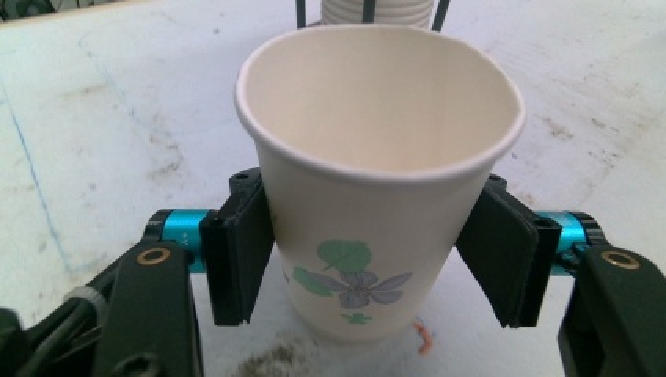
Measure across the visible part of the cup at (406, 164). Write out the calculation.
Real size ≈ 5.5 cm
Opposite edges: (269, 203), (519, 133)
Size in the image = √((519 - 269)² + (203 - 133)²) = 260 px
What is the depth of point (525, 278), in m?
0.07
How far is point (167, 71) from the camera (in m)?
0.23
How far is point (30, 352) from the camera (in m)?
0.05
